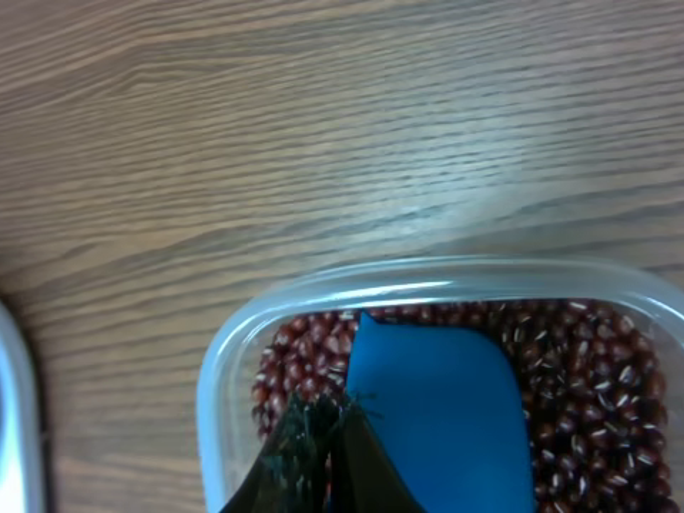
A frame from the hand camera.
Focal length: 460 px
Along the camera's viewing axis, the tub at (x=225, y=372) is 154 mm out.
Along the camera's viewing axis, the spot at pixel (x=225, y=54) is 224 mm out.
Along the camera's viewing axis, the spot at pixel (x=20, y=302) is 268 mm out.
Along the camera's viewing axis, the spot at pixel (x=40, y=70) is 256 mm out.
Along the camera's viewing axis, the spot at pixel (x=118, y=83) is 242 mm out.
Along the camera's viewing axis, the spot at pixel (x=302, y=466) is 66 mm out.
